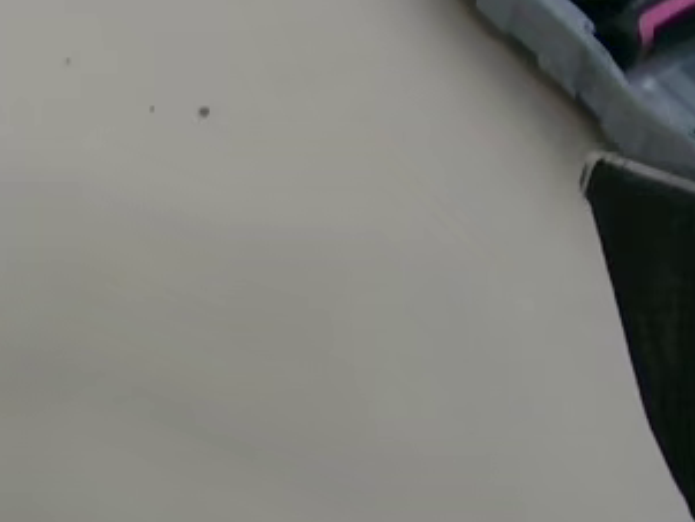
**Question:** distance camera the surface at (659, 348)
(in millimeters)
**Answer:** 88mm.

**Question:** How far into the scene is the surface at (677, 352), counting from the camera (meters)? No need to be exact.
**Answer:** 0.09m.

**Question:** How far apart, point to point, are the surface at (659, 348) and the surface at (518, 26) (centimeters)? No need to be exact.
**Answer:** 19cm.

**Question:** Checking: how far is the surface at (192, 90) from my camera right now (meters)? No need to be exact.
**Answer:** 0.24m.

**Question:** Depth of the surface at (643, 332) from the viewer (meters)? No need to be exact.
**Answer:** 0.09m.

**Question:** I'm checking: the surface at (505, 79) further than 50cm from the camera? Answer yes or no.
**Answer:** No.

